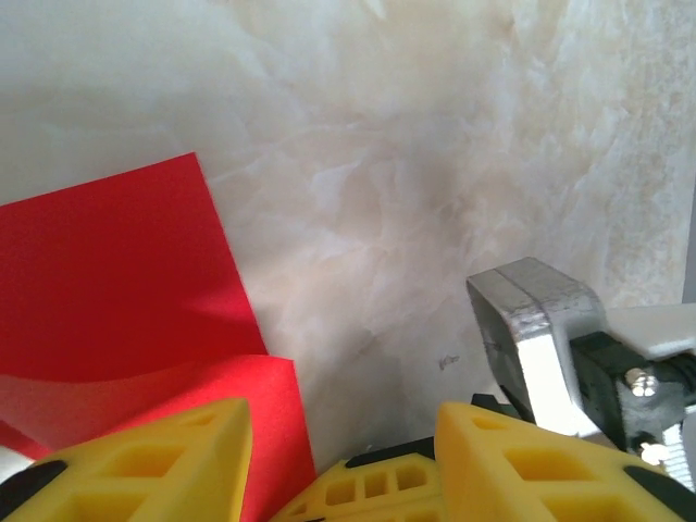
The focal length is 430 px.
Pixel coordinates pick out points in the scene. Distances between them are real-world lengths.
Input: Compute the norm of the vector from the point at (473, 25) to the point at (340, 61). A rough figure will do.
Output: About 0.08m
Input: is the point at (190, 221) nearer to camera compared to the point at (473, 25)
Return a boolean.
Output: True
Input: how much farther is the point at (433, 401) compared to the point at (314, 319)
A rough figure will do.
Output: About 0.05m
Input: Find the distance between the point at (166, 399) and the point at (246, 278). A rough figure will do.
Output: About 0.04m
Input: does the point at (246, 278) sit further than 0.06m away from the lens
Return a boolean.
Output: True
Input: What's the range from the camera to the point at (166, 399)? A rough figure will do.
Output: About 0.11m
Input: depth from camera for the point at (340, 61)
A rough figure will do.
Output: About 0.14m
